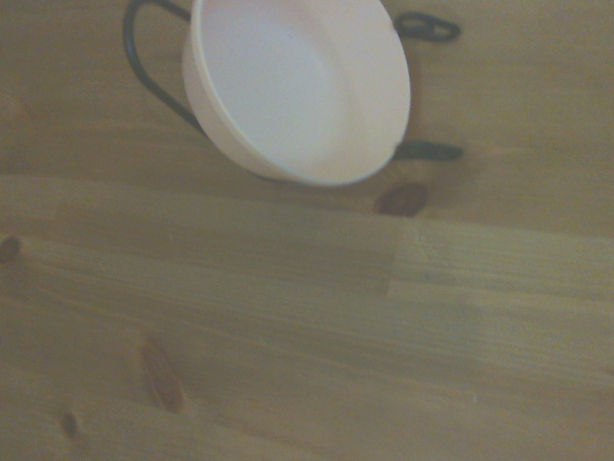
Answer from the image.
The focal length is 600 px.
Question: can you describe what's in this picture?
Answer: a round, pale pinkish-white container sits near the top of the view, with dark looped pieces sticking out on both sides of it. the rest of the view is a wood-grain surface with several darker knots. the image is a bit dim and blurry.

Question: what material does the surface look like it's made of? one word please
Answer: wood

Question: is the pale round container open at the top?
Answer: yes, you can see inside it

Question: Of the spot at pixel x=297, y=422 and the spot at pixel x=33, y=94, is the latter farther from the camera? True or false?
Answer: true

